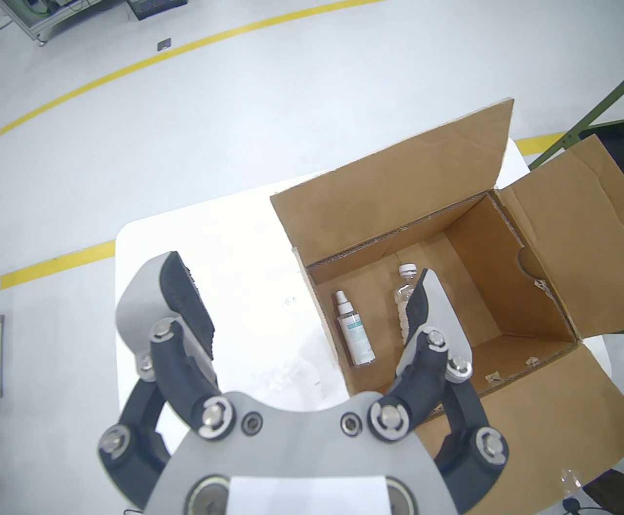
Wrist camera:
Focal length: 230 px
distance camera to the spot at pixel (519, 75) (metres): 1.26
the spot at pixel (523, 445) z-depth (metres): 0.22
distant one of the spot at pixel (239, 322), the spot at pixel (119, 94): spot at pixel (119, 94)
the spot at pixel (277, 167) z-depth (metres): 1.27
